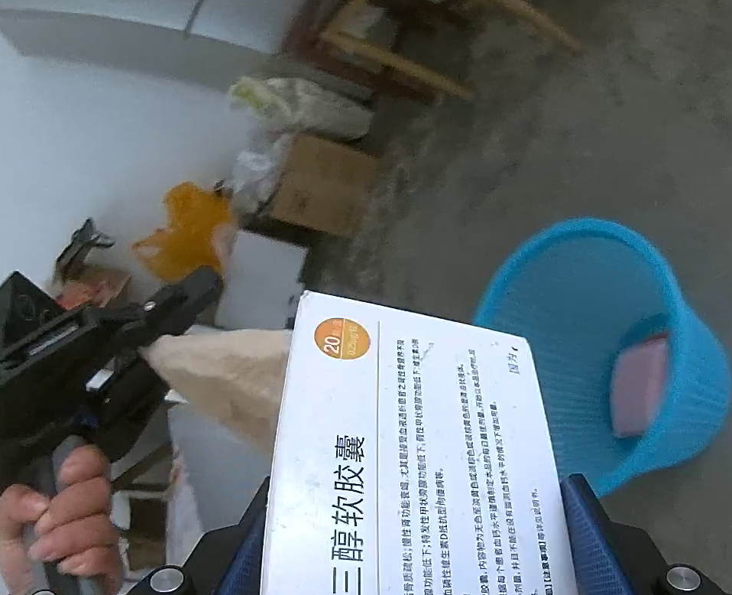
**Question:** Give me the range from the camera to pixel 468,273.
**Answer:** About 88.8 centimetres from the camera.

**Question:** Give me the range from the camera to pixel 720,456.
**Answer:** About 36.4 centimetres from the camera.

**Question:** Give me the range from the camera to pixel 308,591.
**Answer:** About 7.1 centimetres from the camera.

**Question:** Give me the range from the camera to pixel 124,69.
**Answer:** About 179.7 centimetres from the camera.

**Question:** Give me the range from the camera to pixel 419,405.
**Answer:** About 11.0 centimetres from the camera.

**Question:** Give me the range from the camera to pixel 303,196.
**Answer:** About 140.9 centimetres from the camera.

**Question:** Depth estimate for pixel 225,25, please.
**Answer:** Pixel 225,25 sits about 137.5 centimetres away.

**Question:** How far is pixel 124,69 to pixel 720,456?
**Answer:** Around 242.9 centimetres.

